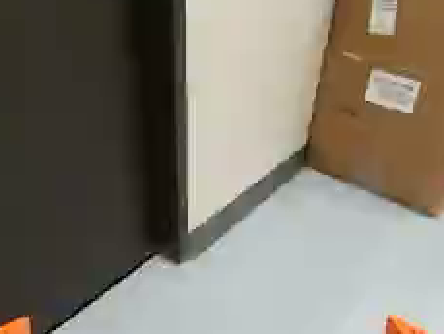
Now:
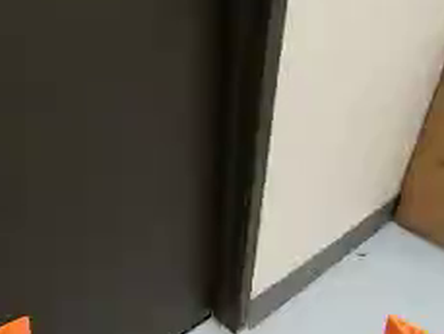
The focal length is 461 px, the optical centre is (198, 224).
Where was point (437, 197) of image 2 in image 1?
[338, 138]
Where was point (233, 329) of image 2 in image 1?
[176, 262]
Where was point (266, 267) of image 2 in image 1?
[198, 206]
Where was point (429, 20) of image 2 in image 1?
out of view
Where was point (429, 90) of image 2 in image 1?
[320, 46]
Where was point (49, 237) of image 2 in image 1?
[9, 171]
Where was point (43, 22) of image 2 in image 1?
out of view
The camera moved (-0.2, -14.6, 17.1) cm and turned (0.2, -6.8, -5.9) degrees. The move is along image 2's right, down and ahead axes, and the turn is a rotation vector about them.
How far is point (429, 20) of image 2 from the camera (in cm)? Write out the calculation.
In image 1: out of view, so can't triangulate
Depth by eye ~ 100.1 cm
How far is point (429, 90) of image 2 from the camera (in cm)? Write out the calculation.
In image 1: (320, 46)
Lens distortion: small
With the camera's turn undone = (320, 46) rotated by (-0.2, 6.8, 5.9) degrees = (399, 57)
Disparity in y = 57 - 90 = -33 px
Pixels from centre = 57 - 224 = -167 px
Depth = (focal length * move down - pixels from centre * move ahead) / disparity = (461 * (-14.6) - (-167) * 17.1) / (-33) = (-6730.6 - (-2855.7)) / (-33) = -3874.9 / (-33) = 117.4 cm
